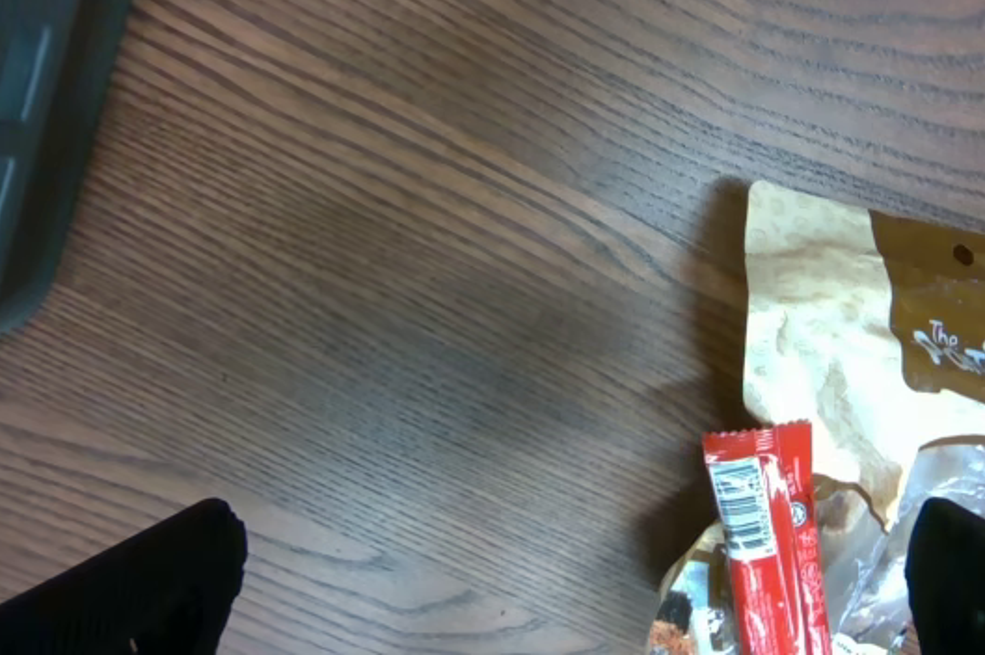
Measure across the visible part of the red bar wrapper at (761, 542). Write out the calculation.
True size ≈ 2.9 cm
Endpoints: (728, 546), (817, 538)
Size in pixels = sqrt((817 - 728)^2 + (546 - 538)^2) = 89 px
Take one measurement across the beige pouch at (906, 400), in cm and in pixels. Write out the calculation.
True size ≈ 10.3 cm
Endpoints: (879, 516), (949, 227)
Size in pixels = sqrt((949 - 879)^2 + (516 - 227)^2) = 297 px
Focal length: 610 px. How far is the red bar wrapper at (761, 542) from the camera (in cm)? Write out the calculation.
Distance = focal length * true size / size in pixels = 610 * 2.9 / 89 = 19.9 cm
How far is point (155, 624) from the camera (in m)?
0.07
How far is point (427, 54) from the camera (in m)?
0.20
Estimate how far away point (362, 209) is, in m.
0.21
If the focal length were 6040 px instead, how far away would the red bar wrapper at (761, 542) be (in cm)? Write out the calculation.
Distance = focal length * true size / size in pixels = 6040 * 2.9 / 89 = 196.8 cm
